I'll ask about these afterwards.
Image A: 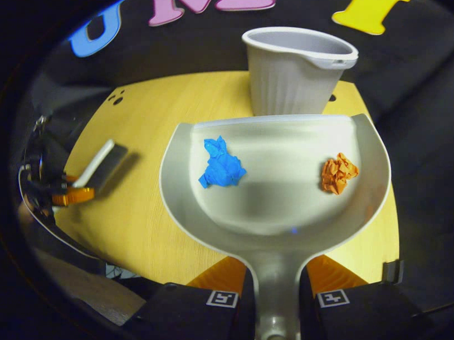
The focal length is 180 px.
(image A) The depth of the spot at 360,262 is 17.6 cm.
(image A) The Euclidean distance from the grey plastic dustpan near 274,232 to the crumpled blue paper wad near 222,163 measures 9.3 cm.
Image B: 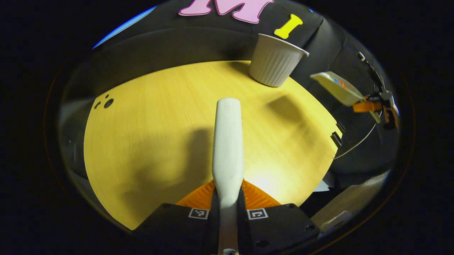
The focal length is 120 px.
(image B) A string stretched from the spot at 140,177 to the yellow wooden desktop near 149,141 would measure 9.2 cm.
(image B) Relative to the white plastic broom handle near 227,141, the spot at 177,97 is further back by 16.5 cm.
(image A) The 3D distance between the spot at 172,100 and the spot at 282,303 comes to 46.9 cm.
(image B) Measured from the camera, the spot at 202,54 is 37.0 cm away.
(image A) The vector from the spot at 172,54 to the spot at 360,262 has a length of 75.3 cm.
